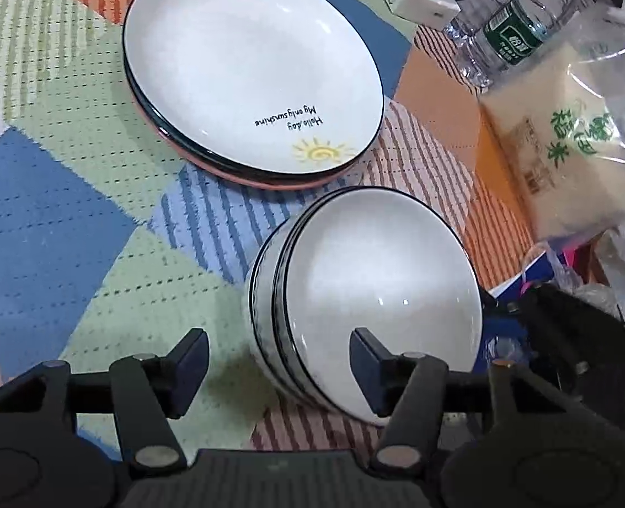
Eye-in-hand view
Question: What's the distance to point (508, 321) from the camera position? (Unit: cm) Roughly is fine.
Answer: 25

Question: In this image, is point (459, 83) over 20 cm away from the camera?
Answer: Yes.

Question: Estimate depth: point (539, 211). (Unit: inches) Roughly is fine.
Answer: 17

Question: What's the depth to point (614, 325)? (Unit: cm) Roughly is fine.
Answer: 21

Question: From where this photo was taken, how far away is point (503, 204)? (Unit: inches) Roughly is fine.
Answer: 17

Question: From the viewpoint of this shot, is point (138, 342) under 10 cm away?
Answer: No.

